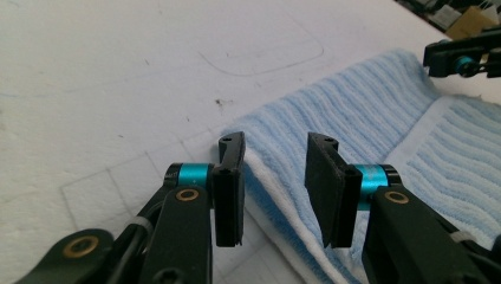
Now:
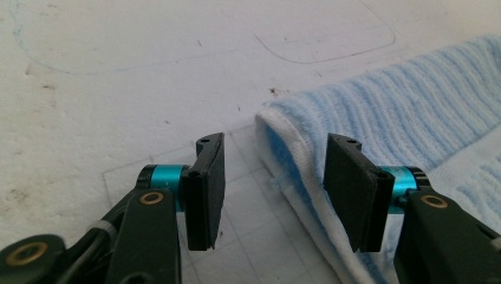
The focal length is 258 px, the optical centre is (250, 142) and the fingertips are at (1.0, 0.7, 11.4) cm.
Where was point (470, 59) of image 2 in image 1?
[388, 72]
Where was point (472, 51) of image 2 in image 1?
[388, 64]
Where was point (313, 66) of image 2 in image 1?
[253, 78]
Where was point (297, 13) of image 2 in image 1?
[236, 31]
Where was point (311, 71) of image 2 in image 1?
[251, 82]
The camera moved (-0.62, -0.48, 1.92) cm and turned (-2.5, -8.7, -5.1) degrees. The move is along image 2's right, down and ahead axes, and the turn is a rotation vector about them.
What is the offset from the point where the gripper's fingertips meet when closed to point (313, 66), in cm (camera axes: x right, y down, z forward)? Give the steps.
Match in image 1: (253, 78)
Lens distortion: small
Corrected for the turn = (253, 78) rotated by (2.5, 8.7, 5.1) degrees = (299, 67)
Parallax in x = 299 - 313 = -14 px
Pixels from centre = 299 - 250 = 49 px
Depth = (focal length × move right - pixels from centre × move ahead) / parallax = (258 × (-0.62) - 49 × 1.92) / (-14) = (-159.96 - 94.08) / (-14) = -254.04 / (-14) = 18.1 cm
Right of the camera = (x - centre x) × depth / focal length = (313 - 250) × 18.1 / 258 = 4.4 cm
Down from the camera = (y - centre y) × depth / focal length = (66 - 142) × 18.1 / 258 = -5.3 cm
Offset = (right, down, depth) - fingertips = (4.4, -5.3, 18.1) - (1.0, 0.7, 11.4) = (3.4, -6.0, 6.7) cm
Between the fingers? no
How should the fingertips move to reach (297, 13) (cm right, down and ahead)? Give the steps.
Match in image 1: (236, 31)
Lens distortion: small
Corrected for the turn = (236, 31) rotated by (2.5, 8.7, 5.1) degrees = (286, 18)
Parallax in x = 286 - 297 = -11 px
Pixels from centre = 286 - 250 = 36 px
Depth = (focal length × move right - pixels from centre × move ahead) / parallax = (258 × (-0.62) - 36 × 1.92) / (-11) = (-159.96 - 69.12) / (-11) = -229.08 / (-11) = 20.8 cm
Right of the camera = (x - centre x) × depth / focal length = (297 - 250) × 20.8 / 258 = 3.8 cm
Down from the camera = (y - centre y) × depth / focal length = (13 - 142) × 20.8 / 258 = -10.4 cm
Offset = (right, down, depth) - fingertips = (3.8, -10.4, 20.8) - (1.0, 0.7, 11.4) = (2.8, -11.1, 9.4) cm
Between the fingers? no
